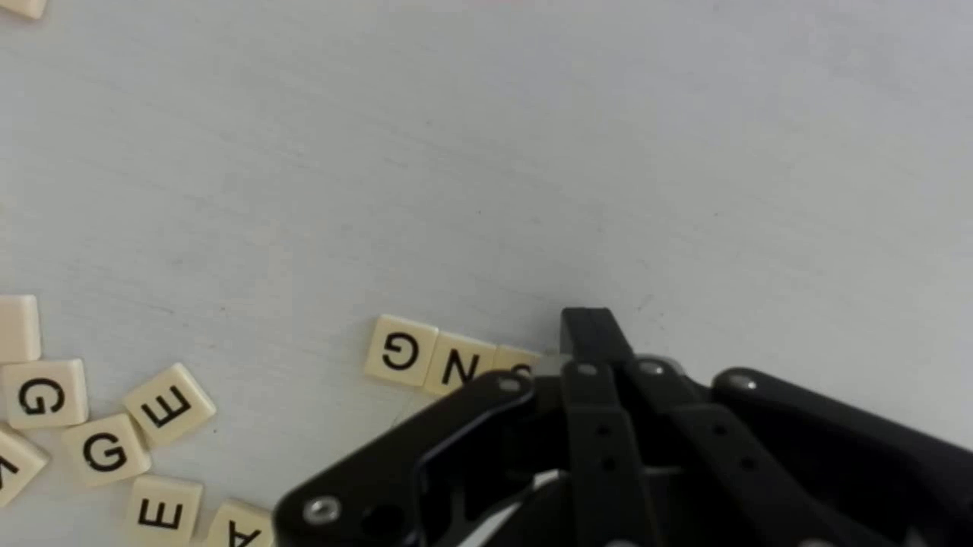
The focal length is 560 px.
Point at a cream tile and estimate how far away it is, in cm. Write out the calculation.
Location: (170, 407)
Endpoints: (141, 426), (198, 385)
Size in pixels = sqrt((198 - 141)**2 + (426 - 385)**2) = 70 px
Physical size ~ 2.0 cm
Distance = focal length * physical size / size in pixels = 560 * 2.0 / 70 = 16.0 cm
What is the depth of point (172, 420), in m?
0.16
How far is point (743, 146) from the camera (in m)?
0.18
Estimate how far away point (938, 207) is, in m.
0.19
